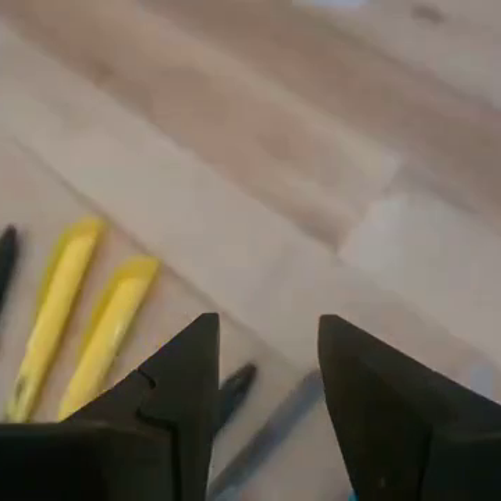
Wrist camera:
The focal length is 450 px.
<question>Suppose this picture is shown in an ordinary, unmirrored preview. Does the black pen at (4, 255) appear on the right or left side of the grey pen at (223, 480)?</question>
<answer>left</answer>
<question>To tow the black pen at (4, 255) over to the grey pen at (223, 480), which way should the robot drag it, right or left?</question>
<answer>right</answer>
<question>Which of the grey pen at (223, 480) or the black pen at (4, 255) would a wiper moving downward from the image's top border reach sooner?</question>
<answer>the black pen</answer>
